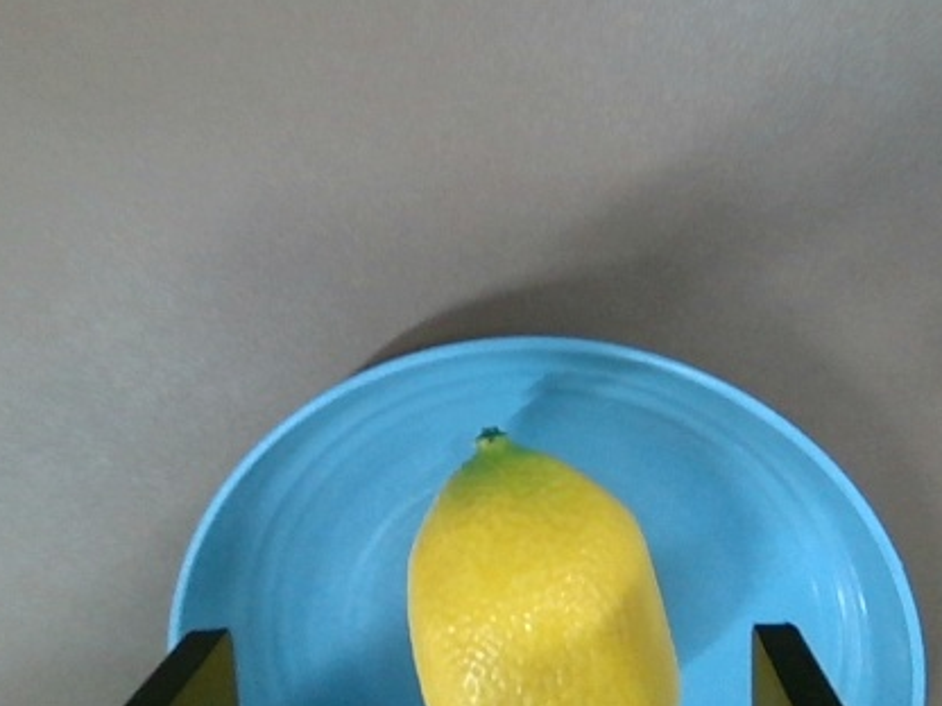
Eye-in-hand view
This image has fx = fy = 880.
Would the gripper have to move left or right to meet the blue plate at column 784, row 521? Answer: right
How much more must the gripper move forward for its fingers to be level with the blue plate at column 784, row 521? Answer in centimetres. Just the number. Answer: 6.6
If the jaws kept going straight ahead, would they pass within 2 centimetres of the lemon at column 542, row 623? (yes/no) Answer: yes
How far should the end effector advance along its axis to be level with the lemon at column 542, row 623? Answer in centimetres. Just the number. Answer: 1.7
